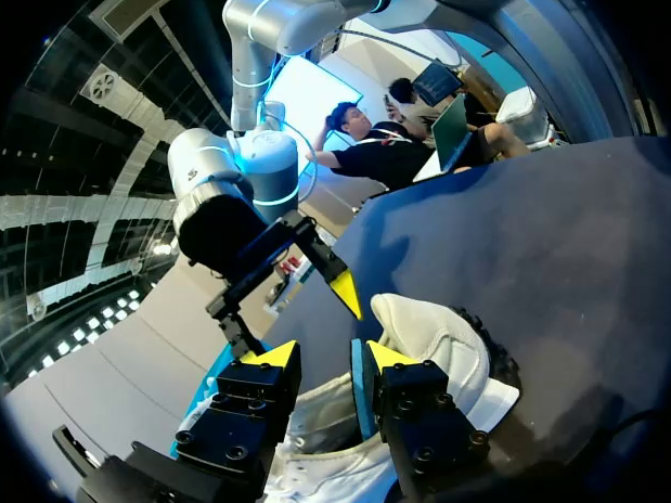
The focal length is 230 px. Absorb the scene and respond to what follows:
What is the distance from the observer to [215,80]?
11.536 ft

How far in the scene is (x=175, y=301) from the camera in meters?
2.011

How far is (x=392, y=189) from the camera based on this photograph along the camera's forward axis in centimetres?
141.2

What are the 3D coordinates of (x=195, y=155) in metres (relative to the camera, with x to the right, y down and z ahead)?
(-0.180, -0.125, 0.237)

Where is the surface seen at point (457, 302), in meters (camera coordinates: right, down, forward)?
(0.134, 0.056, 0.222)

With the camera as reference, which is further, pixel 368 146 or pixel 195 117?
pixel 195 117

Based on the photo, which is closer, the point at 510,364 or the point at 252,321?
the point at 510,364

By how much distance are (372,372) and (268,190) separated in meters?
0.314

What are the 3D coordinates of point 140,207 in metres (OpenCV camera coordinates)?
(-4.899, -1.135, 4.135)

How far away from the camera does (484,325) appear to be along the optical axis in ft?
0.566

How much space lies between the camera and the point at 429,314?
0.371ft

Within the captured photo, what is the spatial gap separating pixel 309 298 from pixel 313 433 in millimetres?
611

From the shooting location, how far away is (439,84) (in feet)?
5.454

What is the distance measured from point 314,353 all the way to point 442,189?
1.412 feet

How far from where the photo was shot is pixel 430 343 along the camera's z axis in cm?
10.3

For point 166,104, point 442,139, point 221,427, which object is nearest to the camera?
point 221,427

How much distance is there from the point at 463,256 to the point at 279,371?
0.262 m

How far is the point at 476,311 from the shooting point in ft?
0.630

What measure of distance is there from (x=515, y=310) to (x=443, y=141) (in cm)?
89.4

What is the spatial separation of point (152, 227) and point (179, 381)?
531.0 cm

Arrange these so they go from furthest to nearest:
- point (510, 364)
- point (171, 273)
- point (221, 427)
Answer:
1. point (171, 273)
2. point (510, 364)
3. point (221, 427)

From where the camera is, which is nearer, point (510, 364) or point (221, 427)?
point (221, 427)

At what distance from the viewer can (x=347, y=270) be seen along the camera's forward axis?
179mm
